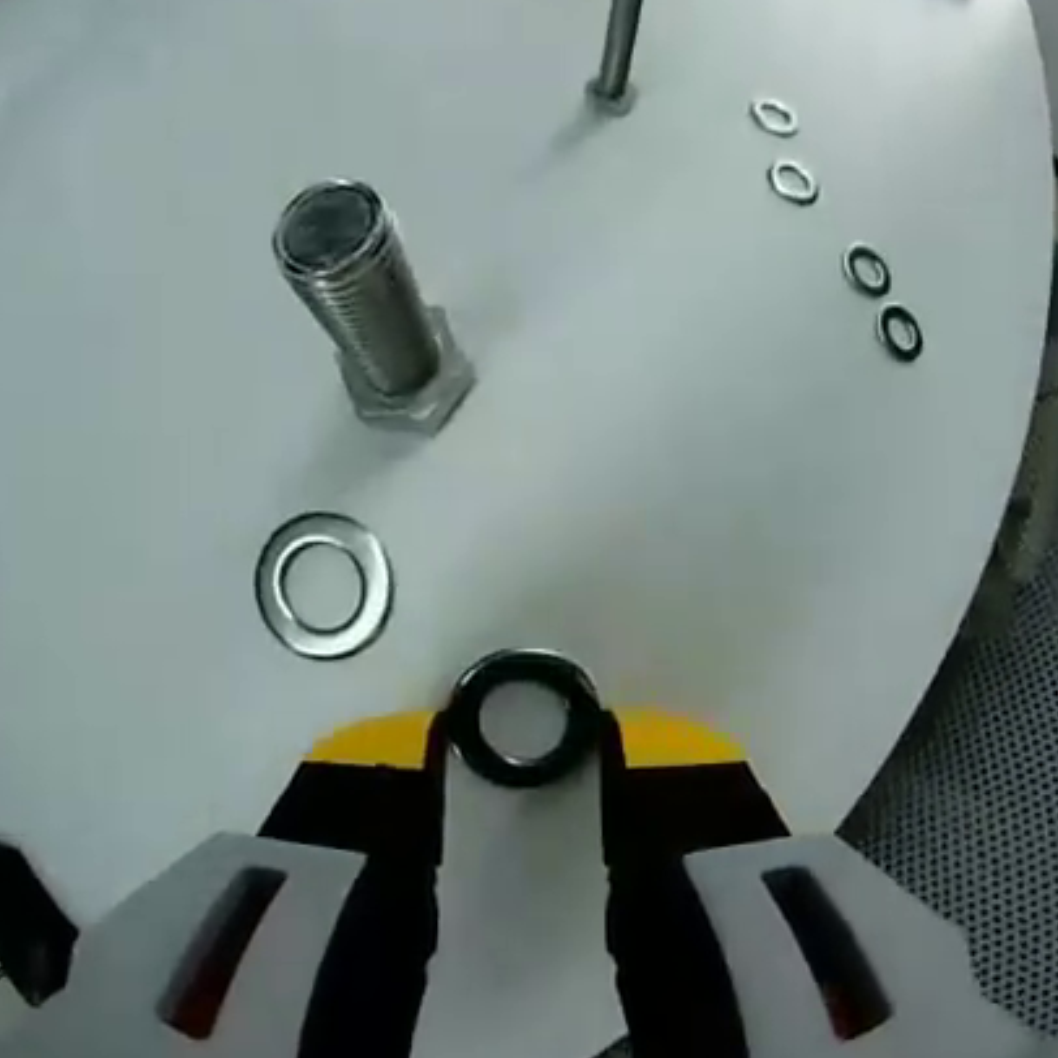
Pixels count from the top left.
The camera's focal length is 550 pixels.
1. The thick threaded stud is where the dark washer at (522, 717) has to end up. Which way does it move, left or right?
left
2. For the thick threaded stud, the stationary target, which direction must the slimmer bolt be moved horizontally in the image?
left
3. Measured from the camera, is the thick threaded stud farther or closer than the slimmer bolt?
closer
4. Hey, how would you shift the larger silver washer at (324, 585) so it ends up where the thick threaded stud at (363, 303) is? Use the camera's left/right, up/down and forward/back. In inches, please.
right by 0.9, up by 2.1, back by 1.9
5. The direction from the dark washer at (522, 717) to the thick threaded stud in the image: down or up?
up
